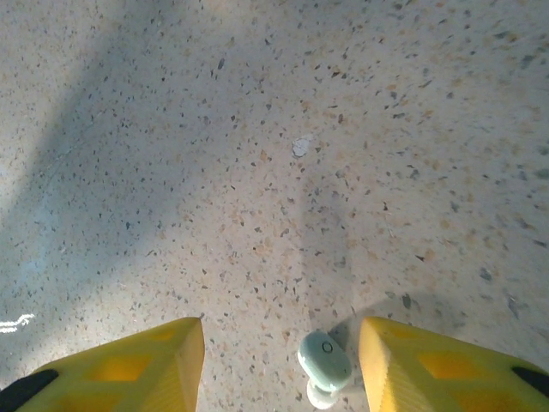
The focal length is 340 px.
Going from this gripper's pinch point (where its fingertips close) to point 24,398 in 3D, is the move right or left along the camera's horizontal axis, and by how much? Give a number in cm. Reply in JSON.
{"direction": "left", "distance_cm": 4.3}

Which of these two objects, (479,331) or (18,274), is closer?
(479,331)

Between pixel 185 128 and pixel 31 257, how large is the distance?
175mm

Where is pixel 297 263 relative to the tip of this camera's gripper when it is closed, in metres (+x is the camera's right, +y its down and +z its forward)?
(0.008, -0.012, 0.048)

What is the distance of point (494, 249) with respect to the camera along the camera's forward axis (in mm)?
106

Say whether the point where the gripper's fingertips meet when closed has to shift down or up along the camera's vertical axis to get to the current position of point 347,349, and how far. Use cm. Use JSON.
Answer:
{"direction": "down", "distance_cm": 1.9}

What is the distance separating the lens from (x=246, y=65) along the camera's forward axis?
0.519ft

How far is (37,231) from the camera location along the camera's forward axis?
248mm

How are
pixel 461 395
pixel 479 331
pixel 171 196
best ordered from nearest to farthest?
pixel 461 395 → pixel 479 331 → pixel 171 196

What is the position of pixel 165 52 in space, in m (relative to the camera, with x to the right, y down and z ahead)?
(-0.061, -0.088, 0.187)

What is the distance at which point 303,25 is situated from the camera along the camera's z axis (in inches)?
5.68

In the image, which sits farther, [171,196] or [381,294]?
[171,196]

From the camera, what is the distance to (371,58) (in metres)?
0.129

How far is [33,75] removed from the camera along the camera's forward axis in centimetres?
26.1

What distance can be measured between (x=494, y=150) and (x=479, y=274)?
0.040 m

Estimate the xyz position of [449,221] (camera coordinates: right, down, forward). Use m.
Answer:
(0.059, 0.004, 0.113)

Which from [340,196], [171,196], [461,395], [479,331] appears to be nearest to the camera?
[461,395]

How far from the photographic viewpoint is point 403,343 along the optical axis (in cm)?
7.3

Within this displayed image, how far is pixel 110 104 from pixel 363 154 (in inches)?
6.55

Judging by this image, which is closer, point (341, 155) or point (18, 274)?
point (341, 155)

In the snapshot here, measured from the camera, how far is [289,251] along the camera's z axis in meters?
0.143

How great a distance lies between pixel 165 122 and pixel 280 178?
0.081 m

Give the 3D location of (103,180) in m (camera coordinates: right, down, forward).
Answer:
(-0.108, -0.018, 0.210)

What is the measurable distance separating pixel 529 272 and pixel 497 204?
0.022 meters

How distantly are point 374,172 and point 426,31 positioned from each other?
0.053m

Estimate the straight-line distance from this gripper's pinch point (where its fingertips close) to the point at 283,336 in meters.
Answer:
0.053

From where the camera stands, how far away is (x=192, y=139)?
0.173m
